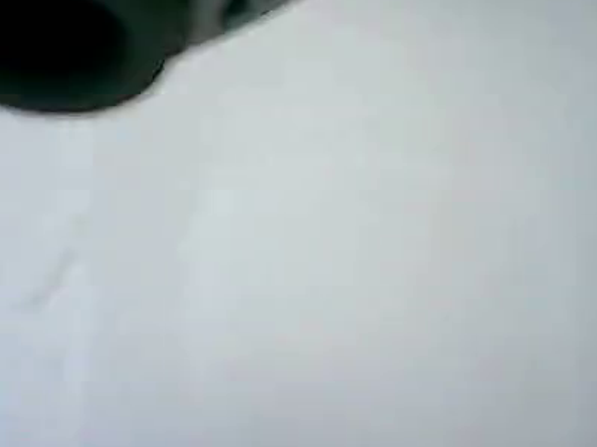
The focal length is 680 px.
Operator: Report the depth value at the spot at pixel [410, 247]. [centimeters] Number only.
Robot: 22.6
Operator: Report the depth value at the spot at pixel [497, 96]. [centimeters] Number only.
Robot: 21.4
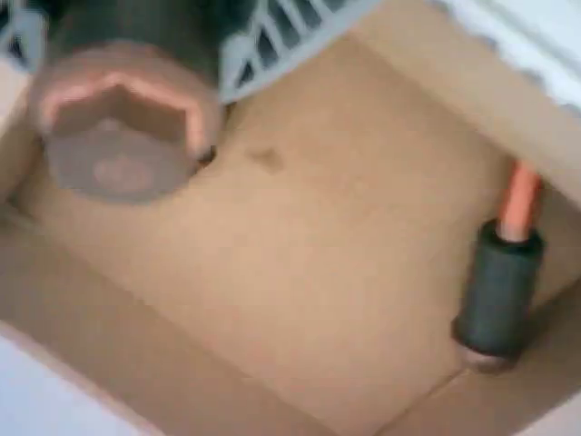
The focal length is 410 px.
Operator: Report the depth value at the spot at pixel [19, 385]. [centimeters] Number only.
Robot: 20.8
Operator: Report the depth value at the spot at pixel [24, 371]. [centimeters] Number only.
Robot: 21.1
